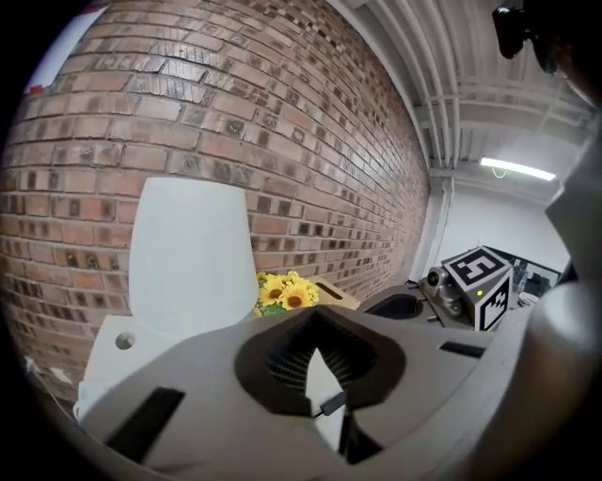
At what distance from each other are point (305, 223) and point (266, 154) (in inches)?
10.37

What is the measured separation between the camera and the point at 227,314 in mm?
144

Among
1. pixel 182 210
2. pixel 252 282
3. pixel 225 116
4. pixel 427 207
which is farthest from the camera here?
pixel 427 207

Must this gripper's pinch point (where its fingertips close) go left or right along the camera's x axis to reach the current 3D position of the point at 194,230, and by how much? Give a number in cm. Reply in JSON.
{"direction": "left", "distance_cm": 12.5}

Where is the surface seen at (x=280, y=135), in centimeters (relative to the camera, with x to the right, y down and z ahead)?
(-9.0, -30.1, 36.7)

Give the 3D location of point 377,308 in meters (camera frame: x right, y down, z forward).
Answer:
(0.087, 0.095, 0.164)

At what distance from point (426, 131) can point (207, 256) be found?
3.00 m

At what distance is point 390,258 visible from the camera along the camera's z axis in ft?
4.52

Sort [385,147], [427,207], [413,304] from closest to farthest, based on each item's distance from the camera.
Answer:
[413,304]
[385,147]
[427,207]

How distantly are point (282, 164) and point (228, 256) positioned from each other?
345 millimetres

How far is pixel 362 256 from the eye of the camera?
0.90 m

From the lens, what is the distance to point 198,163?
0.855 feet

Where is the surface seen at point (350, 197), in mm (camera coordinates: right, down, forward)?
(188, -184, 655)

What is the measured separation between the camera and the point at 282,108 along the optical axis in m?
0.34

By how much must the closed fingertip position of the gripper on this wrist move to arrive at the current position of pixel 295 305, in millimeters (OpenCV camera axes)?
(-45, 115, 211)

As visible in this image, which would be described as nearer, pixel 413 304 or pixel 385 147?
pixel 413 304

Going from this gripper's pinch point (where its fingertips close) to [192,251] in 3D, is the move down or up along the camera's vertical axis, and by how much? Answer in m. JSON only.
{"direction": "up", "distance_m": 0.038}

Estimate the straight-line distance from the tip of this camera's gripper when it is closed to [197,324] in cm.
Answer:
13.8

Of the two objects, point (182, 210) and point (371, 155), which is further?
point (371, 155)

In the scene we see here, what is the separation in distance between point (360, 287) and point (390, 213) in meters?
0.64

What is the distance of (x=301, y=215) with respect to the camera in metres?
0.50

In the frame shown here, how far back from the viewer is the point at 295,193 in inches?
18.06

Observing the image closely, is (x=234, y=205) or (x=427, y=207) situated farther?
(x=427, y=207)

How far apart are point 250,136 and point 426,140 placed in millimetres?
2732

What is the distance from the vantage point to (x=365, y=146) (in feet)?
2.10

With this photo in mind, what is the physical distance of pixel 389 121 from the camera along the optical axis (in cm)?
76.3

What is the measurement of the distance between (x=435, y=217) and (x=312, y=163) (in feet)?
10.98
